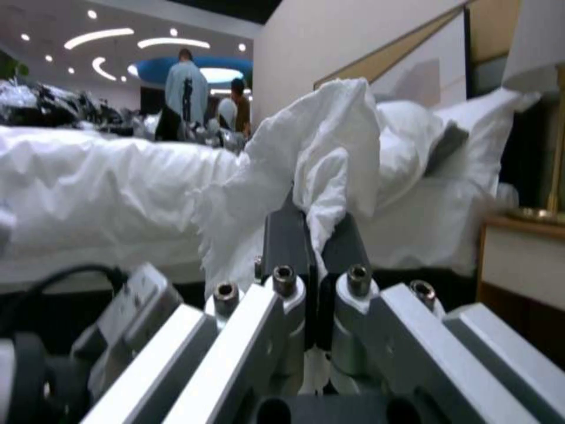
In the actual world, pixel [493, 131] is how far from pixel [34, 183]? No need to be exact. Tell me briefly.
Pixel [34, 183] lies at a distance from pixel [493, 131] of about 131 centimeters.
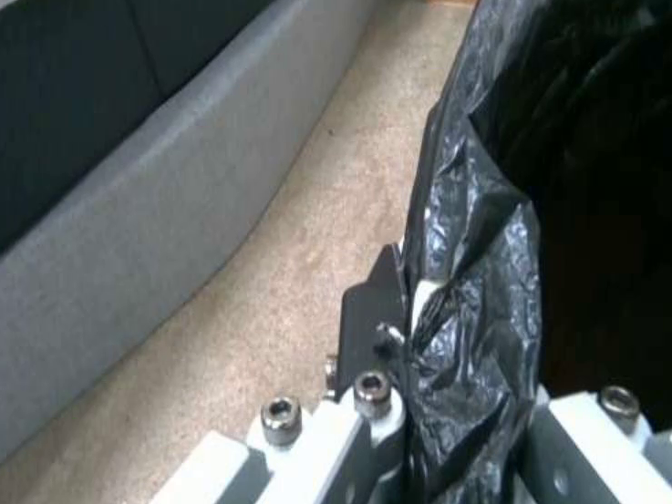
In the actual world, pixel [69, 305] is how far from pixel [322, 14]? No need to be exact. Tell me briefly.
Pixel [322, 14] lies at a distance from pixel [69, 305] of about 50 centimeters.
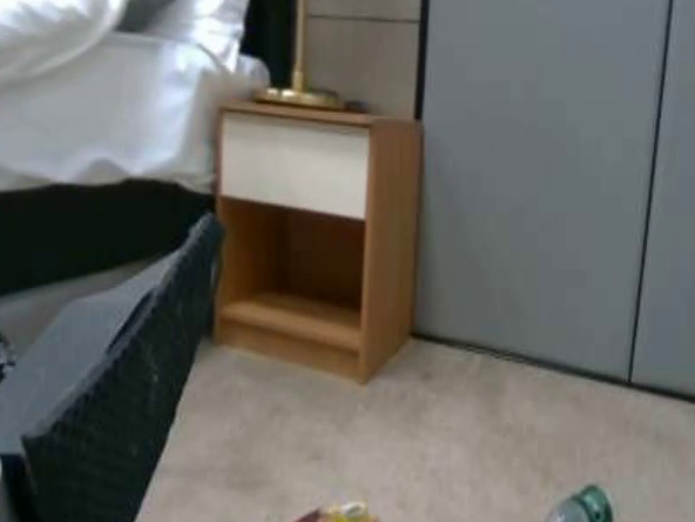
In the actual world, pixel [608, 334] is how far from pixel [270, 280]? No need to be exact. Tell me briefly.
Pixel [270, 280] lies at a distance from pixel [608, 334] of about 86 centimeters.
